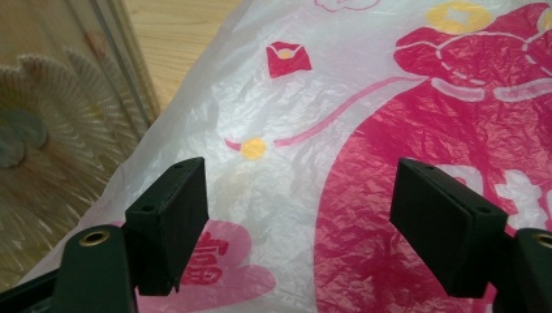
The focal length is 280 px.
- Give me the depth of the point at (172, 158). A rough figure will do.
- Depth: 14 centimetres.
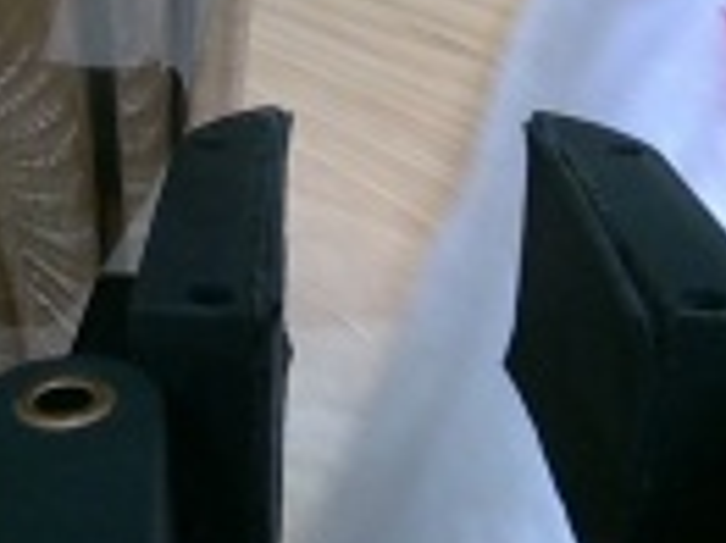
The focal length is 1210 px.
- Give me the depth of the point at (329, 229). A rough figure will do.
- Depth: 19 centimetres.
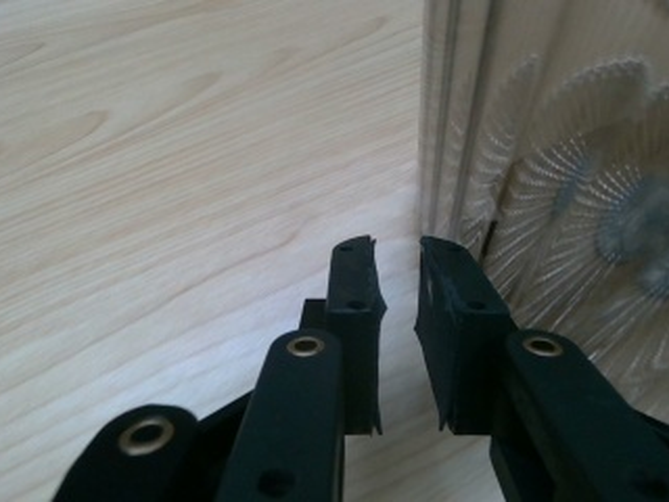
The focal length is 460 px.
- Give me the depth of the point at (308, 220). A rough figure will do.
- Depth: 16 centimetres.
